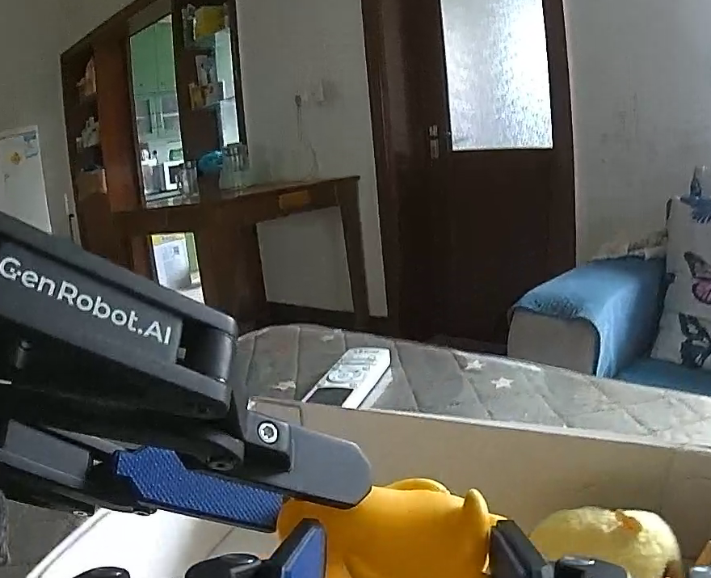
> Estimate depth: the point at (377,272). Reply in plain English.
It's roughly 2.61 meters from the lens.
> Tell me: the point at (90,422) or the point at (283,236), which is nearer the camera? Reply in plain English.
Going with the point at (90,422).
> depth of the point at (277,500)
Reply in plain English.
Somewhere near 0.19 meters.
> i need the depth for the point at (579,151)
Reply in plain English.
Estimated at 1.88 meters.
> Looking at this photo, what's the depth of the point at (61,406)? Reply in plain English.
It's about 0.11 meters away.
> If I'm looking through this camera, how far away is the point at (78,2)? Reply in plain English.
I'd say 3.82 meters.
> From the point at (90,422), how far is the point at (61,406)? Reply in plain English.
Best guess: 0.01 meters.
